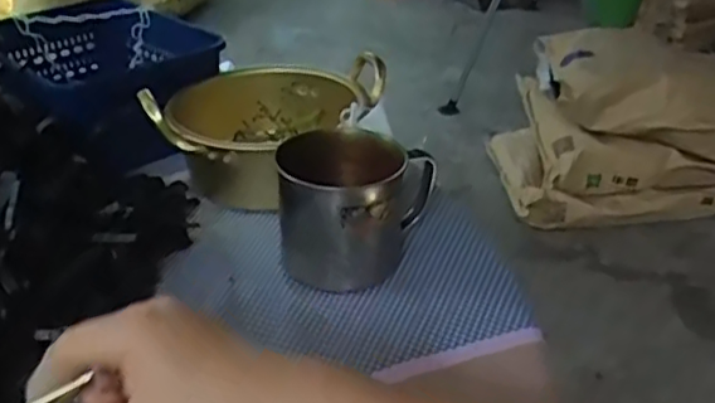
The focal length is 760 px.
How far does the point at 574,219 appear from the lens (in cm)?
212.9

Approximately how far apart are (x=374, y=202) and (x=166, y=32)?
41.5cm

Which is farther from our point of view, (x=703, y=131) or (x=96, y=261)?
(x=703, y=131)

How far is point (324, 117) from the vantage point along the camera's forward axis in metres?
0.760

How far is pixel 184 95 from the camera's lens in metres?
0.711

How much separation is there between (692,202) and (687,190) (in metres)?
0.045

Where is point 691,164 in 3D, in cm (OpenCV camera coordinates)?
(96.6, -10.7, 219.1)

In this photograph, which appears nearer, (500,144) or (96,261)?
(96,261)

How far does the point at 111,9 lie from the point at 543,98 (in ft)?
5.385

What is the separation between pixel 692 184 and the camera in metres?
2.244

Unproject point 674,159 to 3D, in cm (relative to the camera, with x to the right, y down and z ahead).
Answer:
(90.3, -12.0, 216.1)

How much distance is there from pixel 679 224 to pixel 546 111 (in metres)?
0.523

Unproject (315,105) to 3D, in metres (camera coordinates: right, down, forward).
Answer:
(-0.043, -0.098, 0.769)

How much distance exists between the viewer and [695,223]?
6.736 feet

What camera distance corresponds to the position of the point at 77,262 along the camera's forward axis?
0.507m

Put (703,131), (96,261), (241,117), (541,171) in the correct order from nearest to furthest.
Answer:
(96,261) < (241,117) < (703,131) < (541,171)

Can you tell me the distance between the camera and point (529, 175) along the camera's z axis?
2282 mm

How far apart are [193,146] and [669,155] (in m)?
1.847

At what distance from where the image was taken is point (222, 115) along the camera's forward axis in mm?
709

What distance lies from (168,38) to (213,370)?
0.573 metres

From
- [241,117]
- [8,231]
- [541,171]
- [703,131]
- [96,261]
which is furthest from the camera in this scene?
[541,171]

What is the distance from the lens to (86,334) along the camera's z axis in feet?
1.096

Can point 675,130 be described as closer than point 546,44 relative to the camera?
Yes
